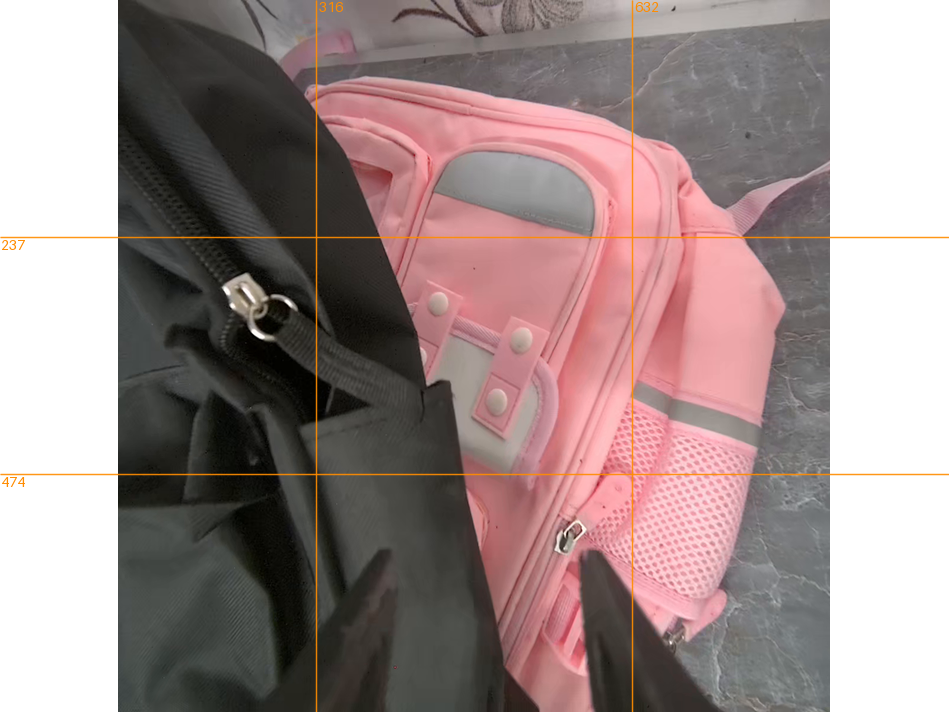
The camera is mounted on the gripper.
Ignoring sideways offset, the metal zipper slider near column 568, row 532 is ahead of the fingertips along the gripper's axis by 6.7 cm.
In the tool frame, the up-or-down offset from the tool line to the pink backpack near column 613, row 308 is 1.7 cm up.
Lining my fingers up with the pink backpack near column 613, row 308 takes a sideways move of 6.2 cm right.
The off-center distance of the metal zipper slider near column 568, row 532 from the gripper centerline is 3.9 cm right.
